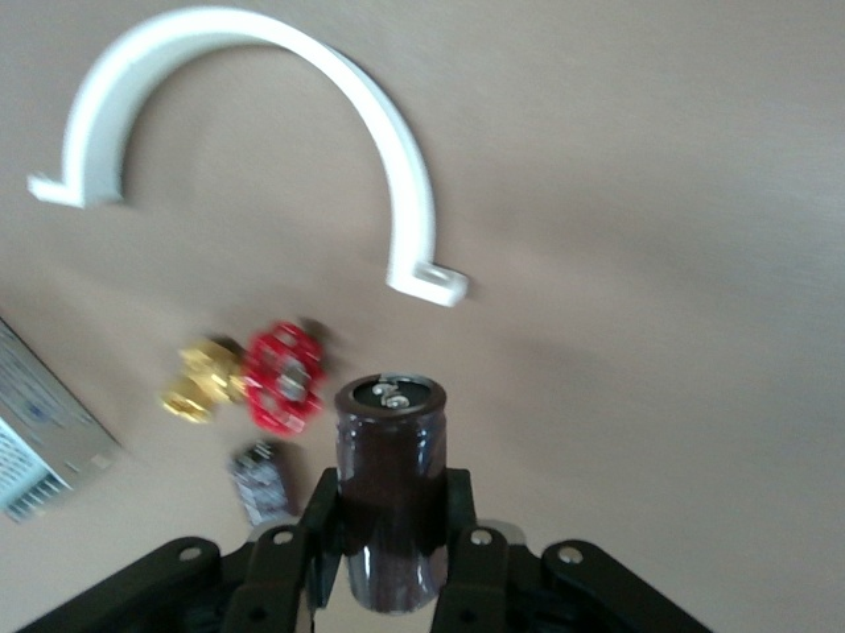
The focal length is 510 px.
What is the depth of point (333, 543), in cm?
13.7
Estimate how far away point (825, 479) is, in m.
0.232
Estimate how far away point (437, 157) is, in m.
0.215
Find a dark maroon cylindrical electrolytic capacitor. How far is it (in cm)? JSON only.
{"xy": [391, 425], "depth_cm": 12.5}
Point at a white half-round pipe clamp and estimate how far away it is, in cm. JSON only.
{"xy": [130, 69], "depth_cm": 20.9}
